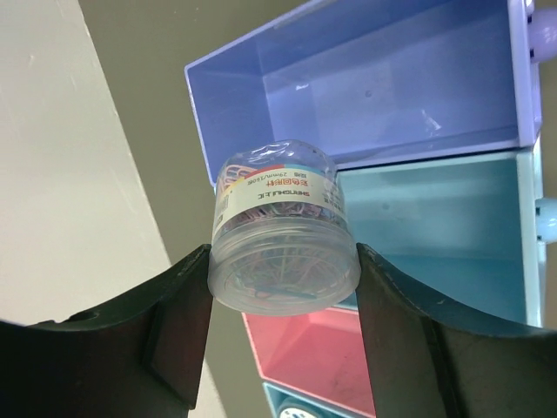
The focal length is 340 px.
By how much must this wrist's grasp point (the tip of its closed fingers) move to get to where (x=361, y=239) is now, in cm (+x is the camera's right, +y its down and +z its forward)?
(5.6, 0.3, 9.5)

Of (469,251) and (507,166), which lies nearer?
(507,166)

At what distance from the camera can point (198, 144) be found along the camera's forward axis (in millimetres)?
321

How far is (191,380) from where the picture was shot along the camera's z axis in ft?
0.358

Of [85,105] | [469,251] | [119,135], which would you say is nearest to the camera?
[469,251]

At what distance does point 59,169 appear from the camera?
344 millimetres

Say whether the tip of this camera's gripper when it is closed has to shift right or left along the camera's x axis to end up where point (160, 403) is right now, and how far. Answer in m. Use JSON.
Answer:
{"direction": "left", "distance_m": 0.032}

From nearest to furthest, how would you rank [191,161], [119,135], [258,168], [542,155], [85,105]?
[258,168]
[542,155]
[191,161]
[85,105]
[119,135]

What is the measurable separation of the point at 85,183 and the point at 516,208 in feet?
1.257

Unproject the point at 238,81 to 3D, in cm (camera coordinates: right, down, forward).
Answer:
(-3.0, -8.8, 23.2)

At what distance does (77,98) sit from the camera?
0.362 m

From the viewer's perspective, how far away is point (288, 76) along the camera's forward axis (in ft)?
0.783

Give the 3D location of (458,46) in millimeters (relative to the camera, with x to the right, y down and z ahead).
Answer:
(90, -84, 174)

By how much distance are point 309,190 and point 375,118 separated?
0.356 feet

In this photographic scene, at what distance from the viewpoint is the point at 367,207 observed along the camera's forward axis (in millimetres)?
233

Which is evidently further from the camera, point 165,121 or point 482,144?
point 165,121

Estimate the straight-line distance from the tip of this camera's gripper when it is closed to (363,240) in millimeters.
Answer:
110

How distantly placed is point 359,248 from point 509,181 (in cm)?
10.3

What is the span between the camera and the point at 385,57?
0.646ft

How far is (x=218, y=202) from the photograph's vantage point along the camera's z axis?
144 mm

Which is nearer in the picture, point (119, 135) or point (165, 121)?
point (165, 121)

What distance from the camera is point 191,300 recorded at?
0.360 feet

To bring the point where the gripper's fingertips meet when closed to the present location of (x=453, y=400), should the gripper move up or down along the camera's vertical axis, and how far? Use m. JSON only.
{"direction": "down", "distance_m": 0.017}

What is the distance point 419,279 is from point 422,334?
141 mm

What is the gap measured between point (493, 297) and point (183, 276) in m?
0.156

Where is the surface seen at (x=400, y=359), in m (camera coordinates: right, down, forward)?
(0.030, 0.038, 0.086)

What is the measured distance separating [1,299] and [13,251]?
0.140ft
